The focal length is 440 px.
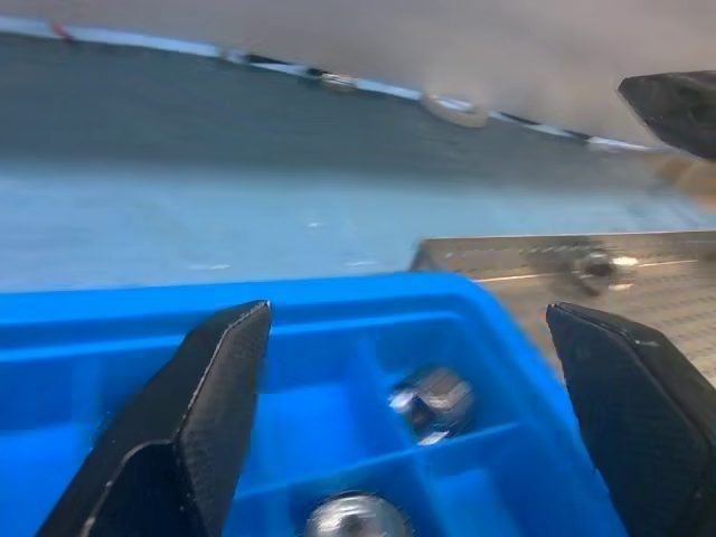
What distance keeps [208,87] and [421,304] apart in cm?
35.5

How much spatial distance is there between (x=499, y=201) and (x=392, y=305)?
271 mm

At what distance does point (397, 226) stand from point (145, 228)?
0.176 metres

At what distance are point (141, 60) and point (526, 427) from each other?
479 millimetres

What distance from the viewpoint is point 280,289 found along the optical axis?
0.579 ft

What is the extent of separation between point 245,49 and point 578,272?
0.417 m

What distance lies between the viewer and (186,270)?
24.5cm

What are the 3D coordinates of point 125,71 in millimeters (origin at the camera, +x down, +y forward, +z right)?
(-192, 414, -223)

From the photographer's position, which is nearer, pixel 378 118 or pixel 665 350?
pixel 665 350

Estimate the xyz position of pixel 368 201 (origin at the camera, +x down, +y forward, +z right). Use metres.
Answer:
(-0.055, 0.355, 0.008)

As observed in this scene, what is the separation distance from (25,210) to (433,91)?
0.482 metres

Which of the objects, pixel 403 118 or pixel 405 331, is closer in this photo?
pixel 405 331

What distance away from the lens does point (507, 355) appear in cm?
19.2

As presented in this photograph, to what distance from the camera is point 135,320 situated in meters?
0.150

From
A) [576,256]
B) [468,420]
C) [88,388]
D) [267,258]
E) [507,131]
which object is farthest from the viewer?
[507,131]

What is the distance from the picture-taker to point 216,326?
8.4cm

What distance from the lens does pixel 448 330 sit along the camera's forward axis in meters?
0.211

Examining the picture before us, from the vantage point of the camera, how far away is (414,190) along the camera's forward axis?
1.287 ft

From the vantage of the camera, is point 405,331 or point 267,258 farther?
point 267,258

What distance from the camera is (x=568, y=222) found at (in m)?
0.434

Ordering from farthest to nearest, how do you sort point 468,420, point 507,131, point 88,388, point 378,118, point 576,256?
point 507,131, point 378,118, point 576,256, point 468,420, point 88,388

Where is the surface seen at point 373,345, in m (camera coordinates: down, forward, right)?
(0.034, 0.198, 0.007)

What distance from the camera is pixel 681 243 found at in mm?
423
